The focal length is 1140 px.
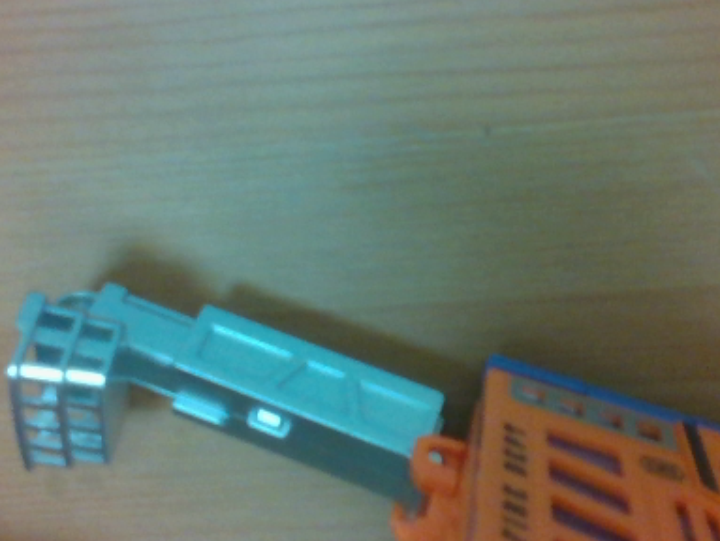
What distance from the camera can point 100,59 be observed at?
16.5cm

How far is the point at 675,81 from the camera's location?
154mm

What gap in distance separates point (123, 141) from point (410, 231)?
45 millimetres

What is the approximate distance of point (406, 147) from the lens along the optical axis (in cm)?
16.2

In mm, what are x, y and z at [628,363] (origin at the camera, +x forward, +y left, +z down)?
(166, -39, 13)

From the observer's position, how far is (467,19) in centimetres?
15.5

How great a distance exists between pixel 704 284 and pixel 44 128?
99 mm

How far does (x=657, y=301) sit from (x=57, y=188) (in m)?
0.09

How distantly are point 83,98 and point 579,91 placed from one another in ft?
0.24

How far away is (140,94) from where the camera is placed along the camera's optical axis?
0.544 ft

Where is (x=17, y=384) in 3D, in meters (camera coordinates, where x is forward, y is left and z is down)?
(0.162, 0.048, 0.016)

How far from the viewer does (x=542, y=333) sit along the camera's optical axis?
16.7cm

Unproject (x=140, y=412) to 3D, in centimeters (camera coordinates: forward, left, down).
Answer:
(18.1, 3.4, 2.2)

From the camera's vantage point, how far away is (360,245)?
0.550ft

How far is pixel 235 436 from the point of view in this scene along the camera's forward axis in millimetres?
170

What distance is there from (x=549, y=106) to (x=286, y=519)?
7.6 centimetres

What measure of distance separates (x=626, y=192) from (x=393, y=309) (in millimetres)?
38

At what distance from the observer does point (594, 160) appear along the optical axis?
158 mm
